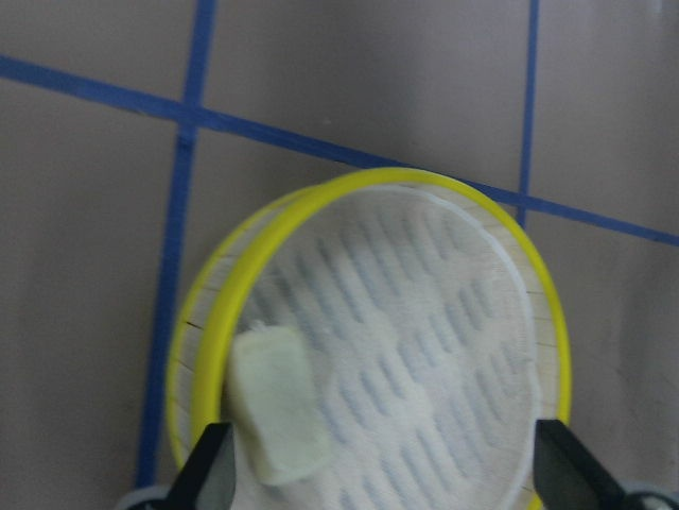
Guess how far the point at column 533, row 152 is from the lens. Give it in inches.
around 14.7 inches
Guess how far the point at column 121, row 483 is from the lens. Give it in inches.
around 9.3 inches
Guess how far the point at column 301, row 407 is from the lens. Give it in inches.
around 8.7 inches
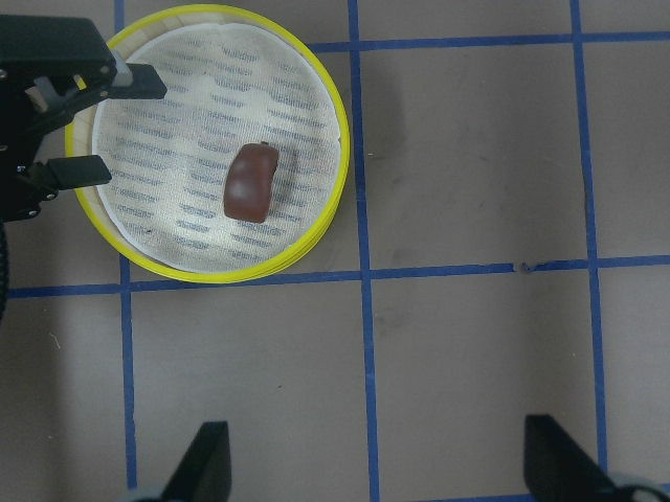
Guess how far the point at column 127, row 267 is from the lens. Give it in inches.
around 19.4 inches
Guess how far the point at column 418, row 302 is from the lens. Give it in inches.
around 19.7 inches
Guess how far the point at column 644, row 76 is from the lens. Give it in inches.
around 20.0 inches
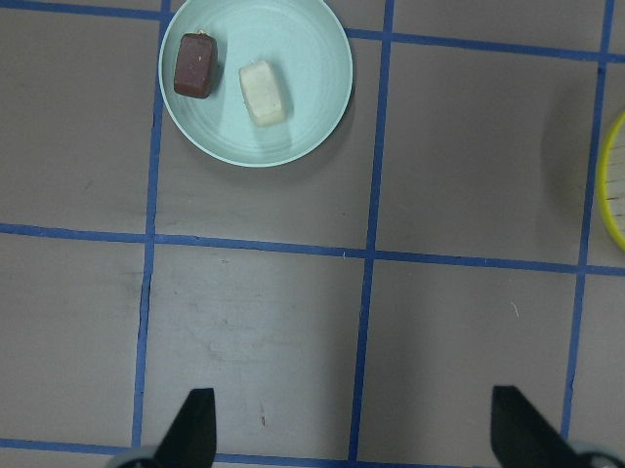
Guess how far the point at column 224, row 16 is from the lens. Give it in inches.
around 19.0 inches
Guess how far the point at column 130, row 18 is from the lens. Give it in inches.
around 19.1 inches
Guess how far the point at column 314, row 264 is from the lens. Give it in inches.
around 19.7 inches
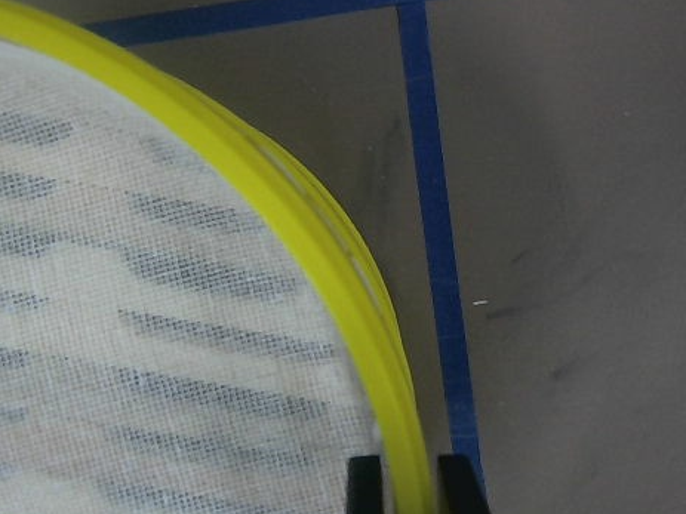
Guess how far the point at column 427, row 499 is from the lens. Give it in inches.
around 5.2 inches
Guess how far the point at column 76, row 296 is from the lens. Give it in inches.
around 6.4 inches
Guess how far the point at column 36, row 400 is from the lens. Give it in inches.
around 6.6 inches
